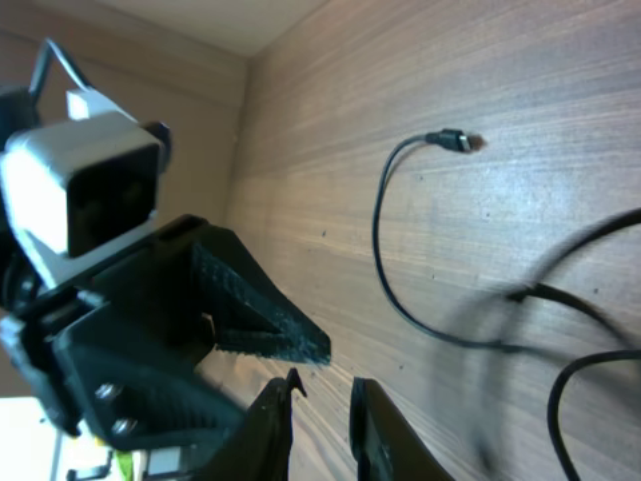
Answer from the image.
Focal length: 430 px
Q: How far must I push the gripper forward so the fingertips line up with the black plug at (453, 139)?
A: The black plug at (453, 139) is 340 millimeters ahead.
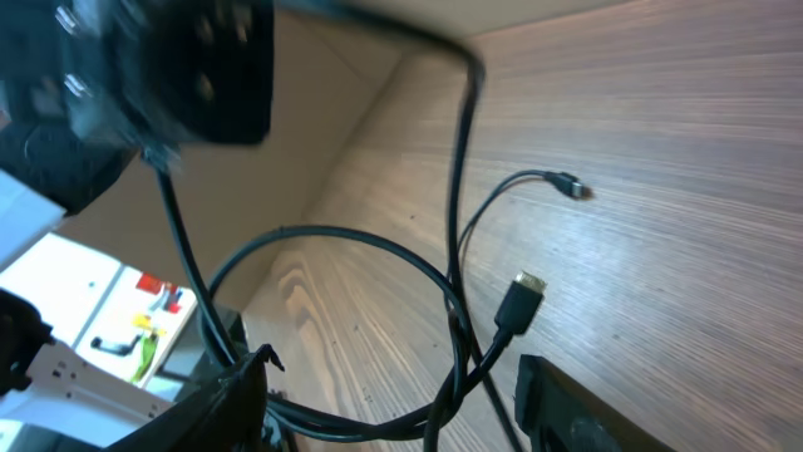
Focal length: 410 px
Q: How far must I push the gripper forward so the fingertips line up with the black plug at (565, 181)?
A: The black plug at (565, 181) is 346 millimeters ahead.
